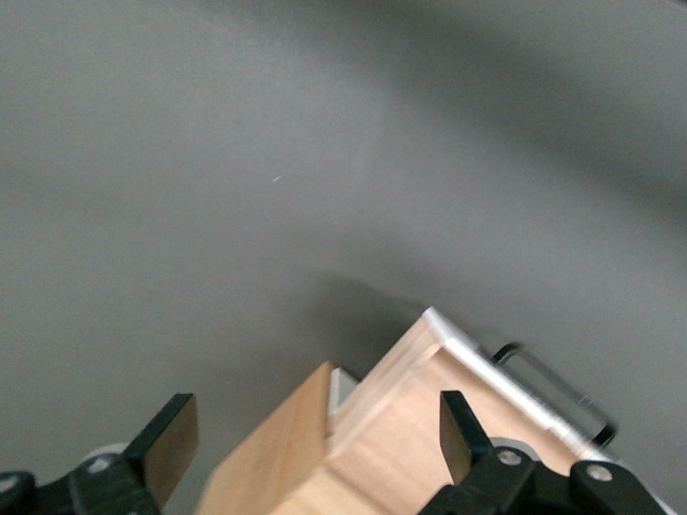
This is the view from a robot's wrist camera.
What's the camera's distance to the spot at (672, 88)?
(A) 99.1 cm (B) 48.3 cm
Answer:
B
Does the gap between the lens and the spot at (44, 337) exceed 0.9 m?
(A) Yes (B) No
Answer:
B
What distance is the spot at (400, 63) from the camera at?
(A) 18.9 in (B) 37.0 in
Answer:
A
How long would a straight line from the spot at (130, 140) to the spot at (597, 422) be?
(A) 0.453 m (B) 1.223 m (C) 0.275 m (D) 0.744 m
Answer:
D
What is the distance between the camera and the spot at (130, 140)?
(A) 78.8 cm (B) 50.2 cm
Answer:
B
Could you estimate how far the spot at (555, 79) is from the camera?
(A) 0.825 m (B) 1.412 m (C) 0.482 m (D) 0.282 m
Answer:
C
